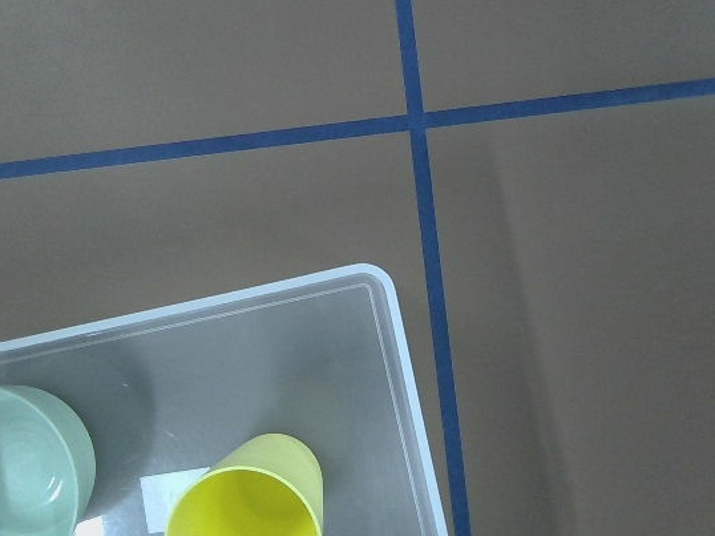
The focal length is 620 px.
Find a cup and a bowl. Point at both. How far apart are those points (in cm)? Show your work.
Cup: at (251, 494), depth ≈ 36.4 cm
Bowl: at (0, 458), depth ≈ 38.5 cm
Difference across the image ≈ 16.1 cm
Depth difference = 38.5 - 36.4 = 2.1 cm
Straight-line distance = √(difference across the image² + depth difference²) = √(16.1² + 2.1²) = 16.2 cm
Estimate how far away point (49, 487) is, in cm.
38.3
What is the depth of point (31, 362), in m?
0.39
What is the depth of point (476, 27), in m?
0.38
